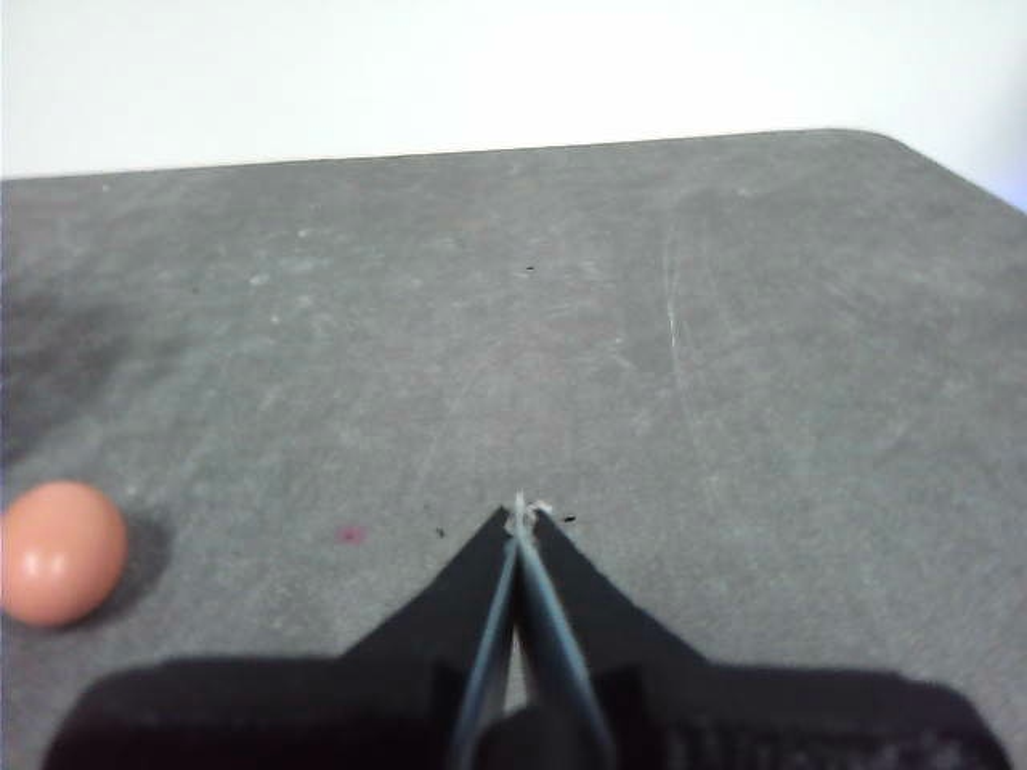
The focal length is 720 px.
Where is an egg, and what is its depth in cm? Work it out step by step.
Position in the image: (60, 554)
Endpoints: (64, 480), (64, 624)
Apparent size = 624 − 480 = 144 px
True size ≈ 5.4 cm
Distance = focal length × true size ÷ apparent size = 720 × 5.4 ÷ 144 = 27.0 cm
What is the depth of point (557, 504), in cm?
30.2
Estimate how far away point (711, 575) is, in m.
0.269
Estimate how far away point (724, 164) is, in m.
0.656
